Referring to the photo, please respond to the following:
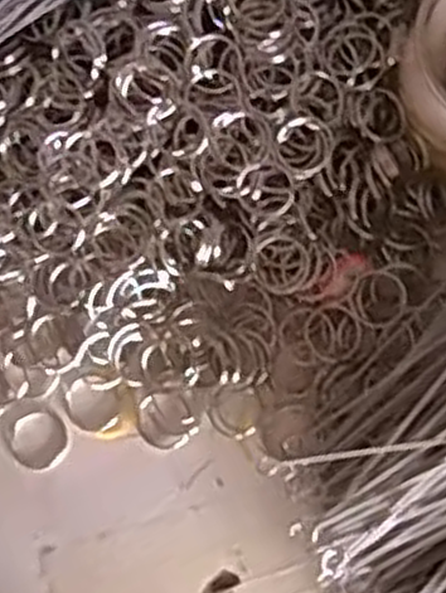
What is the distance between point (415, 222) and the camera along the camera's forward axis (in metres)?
0.417

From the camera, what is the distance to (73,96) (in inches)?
15.75

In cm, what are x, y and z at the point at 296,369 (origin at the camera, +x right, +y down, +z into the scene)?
(3.2, 3.1, 41.8)

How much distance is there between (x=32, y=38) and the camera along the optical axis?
0.401 m

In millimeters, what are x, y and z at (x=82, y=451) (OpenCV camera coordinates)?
(-61, 66, 418)

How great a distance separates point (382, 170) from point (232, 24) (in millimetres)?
91

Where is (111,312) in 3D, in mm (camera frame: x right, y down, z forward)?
(-48, 7, 409)

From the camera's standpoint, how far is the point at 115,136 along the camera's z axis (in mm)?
399

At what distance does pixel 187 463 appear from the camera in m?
0.418

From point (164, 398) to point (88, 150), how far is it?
11.4 cm

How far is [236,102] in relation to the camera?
1.291 feet

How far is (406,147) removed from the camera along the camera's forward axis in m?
0.408

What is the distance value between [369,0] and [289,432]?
7.70 inches

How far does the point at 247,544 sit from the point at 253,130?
0.580 ft

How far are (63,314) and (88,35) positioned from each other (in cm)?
12.3

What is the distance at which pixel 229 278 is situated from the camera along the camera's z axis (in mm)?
410

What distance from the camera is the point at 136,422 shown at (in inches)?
16.49

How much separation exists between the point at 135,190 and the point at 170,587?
16.8cm
